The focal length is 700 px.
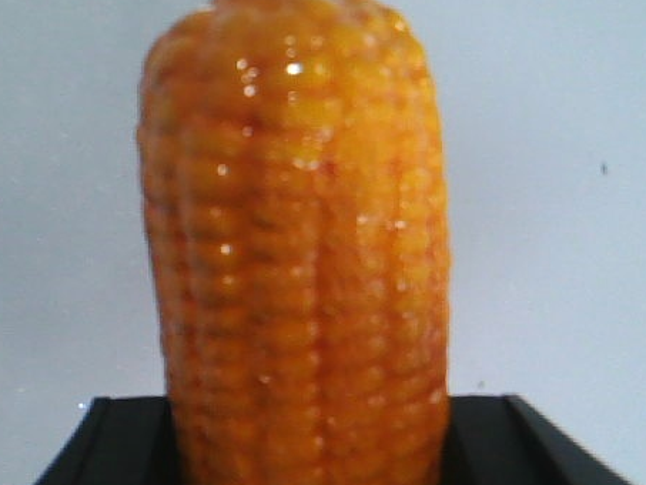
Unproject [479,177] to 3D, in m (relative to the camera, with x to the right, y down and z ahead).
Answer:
(0.040, -0.016, 0.182)

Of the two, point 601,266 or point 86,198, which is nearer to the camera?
point 86,198

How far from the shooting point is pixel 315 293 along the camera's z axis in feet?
0.293

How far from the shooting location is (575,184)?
18.6 centimetres

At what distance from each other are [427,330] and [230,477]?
34 mm

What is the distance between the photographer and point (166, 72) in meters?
0.090

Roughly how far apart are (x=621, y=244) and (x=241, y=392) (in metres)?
0.133

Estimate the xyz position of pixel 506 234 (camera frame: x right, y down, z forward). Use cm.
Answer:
(4.7, -0.2, 18.4)

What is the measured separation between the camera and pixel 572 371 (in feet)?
0.623

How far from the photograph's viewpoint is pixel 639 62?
186 millimetres

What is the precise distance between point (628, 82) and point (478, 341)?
0.077 meters

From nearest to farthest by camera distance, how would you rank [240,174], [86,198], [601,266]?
[240,174] → [86,198] → [601,266]

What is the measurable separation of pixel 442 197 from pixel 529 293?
0.048 meters

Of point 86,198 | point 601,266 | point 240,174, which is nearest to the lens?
point 240,174

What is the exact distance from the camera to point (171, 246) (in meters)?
0.093

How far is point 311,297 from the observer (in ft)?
0.293

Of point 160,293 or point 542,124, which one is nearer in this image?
point 160,293

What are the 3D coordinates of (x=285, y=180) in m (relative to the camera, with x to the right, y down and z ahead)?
(-0.005, -0.008, 0.086)

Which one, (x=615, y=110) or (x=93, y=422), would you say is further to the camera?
(x=615, y=110)

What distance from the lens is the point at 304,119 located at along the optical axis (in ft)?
0.280

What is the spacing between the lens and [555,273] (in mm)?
187

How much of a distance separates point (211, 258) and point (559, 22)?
0.131 metres
